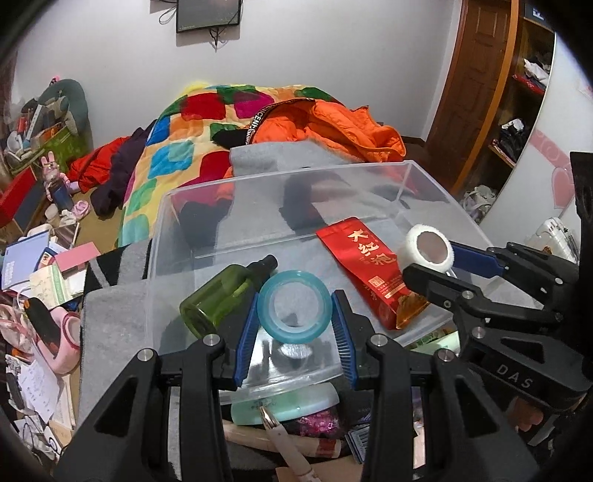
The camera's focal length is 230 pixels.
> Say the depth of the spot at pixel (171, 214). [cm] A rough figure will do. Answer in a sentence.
In this image, the depth of the spot at pixel (171, 214) is roughly 17 cm.
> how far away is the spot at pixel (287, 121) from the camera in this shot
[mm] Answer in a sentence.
Along the camera's viewing axis, the spot at pixel (287, 121) is 470 mm out.
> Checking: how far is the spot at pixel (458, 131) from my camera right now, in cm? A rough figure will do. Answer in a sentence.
The spot at pixel (458, 131) appears at a camera distance of 155 cm.
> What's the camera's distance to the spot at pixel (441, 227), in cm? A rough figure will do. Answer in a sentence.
The range from the camera to the spot at pixel (441, 227) is 20 cm.
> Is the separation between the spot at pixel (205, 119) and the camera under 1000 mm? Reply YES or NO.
YES
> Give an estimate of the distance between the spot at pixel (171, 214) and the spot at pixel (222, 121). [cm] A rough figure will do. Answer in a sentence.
The spot at pixel (171, 214) and the spot at pixel (222, 121) sit about 59 cm from each other.
